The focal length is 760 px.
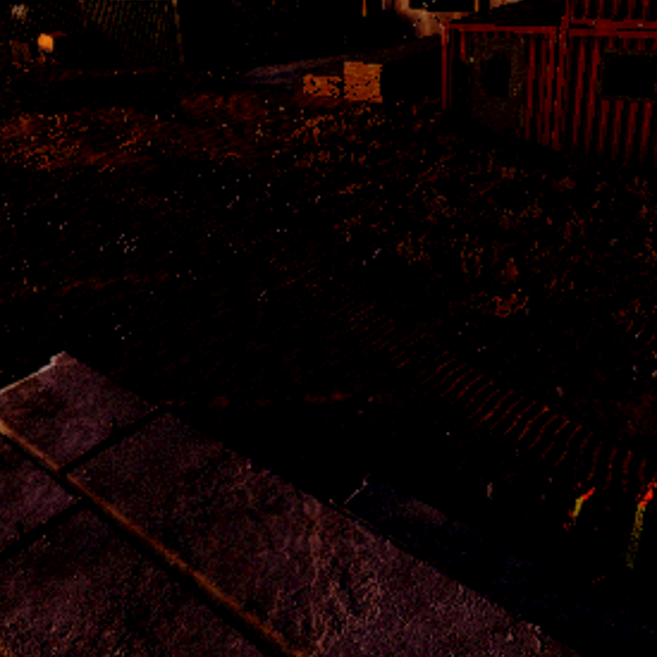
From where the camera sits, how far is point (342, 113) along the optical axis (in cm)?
1955

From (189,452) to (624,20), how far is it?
13.2 metres

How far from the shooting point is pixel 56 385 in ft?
12.7

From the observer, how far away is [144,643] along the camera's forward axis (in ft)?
8.49

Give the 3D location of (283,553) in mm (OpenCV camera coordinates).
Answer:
(-188, 803, 2913)

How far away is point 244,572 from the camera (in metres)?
2.84

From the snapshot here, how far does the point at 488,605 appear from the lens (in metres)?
2.71

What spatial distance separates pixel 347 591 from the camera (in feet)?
9.07

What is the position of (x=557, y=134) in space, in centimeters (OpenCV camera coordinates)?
(442, -390, 1526)

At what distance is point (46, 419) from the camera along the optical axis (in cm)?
364

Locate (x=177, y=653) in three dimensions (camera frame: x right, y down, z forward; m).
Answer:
(-0.50, 1.03, 2.56)

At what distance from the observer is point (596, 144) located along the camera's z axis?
15.0 m

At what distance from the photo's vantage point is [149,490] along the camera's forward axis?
10.5 ft
